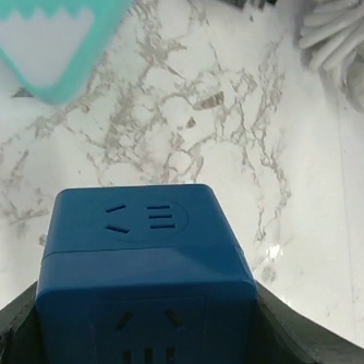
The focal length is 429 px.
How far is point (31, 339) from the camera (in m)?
0.108
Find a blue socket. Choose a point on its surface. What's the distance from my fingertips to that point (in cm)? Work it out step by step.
Where the fingertips would meet: pixel (149, 287), depth ≈ 14.9 cm
Blue socket: pixel (147, 287), depth ≈ 10.9 cm
Ahead = object depth − fingertip depth = 10.9 − 14.9 = -4.0 cm
Right of the fingertips ≈ 0.0 cm
Down from the fingertips ≈ -0.5 cm
Total distance = √(ahead² + right² + down²) = √((-4.0)² + 0.0² + (-0.5)²) = 4.0 cm
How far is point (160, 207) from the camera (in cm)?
14.2
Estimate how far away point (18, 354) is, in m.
0.098
